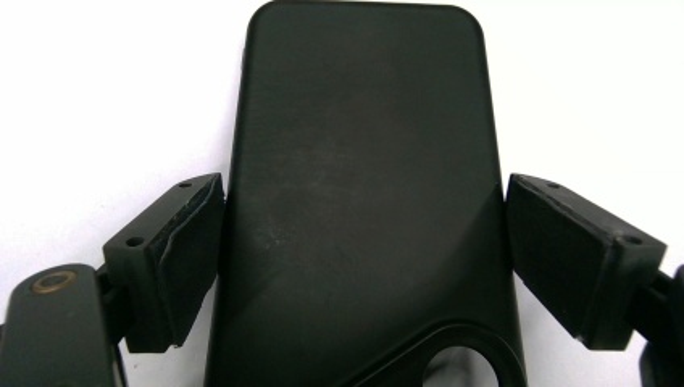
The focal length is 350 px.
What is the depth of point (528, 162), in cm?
11.9
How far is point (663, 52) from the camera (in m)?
0.14
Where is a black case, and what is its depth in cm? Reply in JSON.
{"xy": [367, 271], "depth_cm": 8.4}
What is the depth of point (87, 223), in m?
0.10
